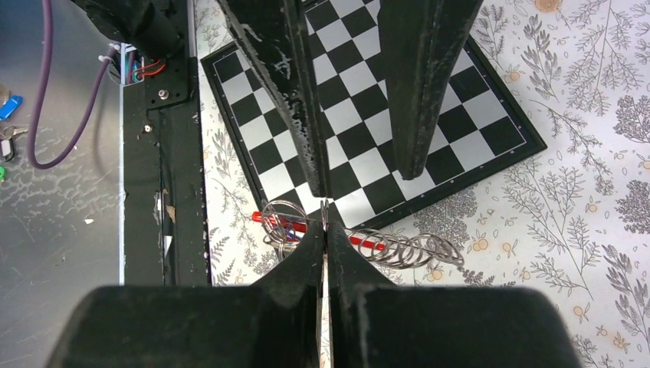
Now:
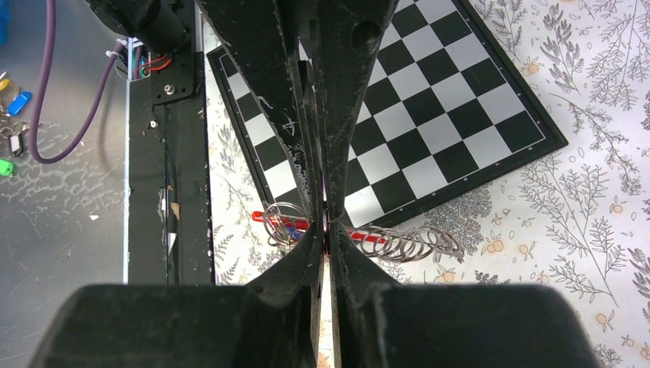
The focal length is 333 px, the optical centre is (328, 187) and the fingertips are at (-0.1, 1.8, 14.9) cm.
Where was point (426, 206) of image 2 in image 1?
[415, 207]
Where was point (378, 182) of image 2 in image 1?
[369, 185]
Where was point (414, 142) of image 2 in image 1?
[403, 147]
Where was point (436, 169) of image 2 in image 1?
[424, 171]
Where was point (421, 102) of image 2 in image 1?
[409, 108]
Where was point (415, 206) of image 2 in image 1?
[405, 207]
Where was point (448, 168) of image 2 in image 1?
[435, 171]
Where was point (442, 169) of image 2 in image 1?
[430, 172]
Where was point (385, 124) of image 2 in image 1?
[376, 129]
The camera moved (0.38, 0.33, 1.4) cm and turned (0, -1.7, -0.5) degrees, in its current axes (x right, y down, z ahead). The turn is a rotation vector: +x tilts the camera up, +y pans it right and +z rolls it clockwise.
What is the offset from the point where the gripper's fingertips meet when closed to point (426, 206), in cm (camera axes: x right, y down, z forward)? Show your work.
In image 1: (415, 207)
Lens distortion: small
Corrected for the turn = (415, 207) rotated by (0, 1.7, 0.5) degrees = (425, 208)
Parallax in y = 208 − 206 = 2 px, too small to triangulate
Depth by eye ≈ 34.7 cm
Right of the camera = (x − centre x) × depth / focal length = (426 − 328) × 34.7 / 333 = 10.2 cm
Down from the camera = (y − centre y) × depth / focal length = (206 − 187) × 34.7 / 333 = 2.0 cm
From the fingertips = (right, down, depth) − fingertips = (10.2, 2.0, 34.7) − (-0.1, 1.8, 14.9) = (10.3, 0.2, 19.8) cm
Between the fingers? no
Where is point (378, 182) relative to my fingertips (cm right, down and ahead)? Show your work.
In image 1: (369, 185)
Lens distortion: small
Corrected for the turn = (369, 185) rotated by (0, 1.7, 0.5) degrees = (379, 185)
Parallax in y = 185 − 182 = 3 px, too small to triangulate
Depth by eye ≈ 36.3 cm
Right of the camera = (x − centre x) × depth / focal length = (378 − 328) × 36.3 / 333 = 5.5 cm
Down from the camera = (y − centre y) × depth / focal length = (182 − 187) × 36.3 / 333 = -0.5 cm
From the fingertips = (right, down, depth) − fingertips = (5.5, -0.5, 36.3) − (-0.1, 1.8, 14.9) = (5.6, -2.3, 21.4) cm
Between the fingers? no
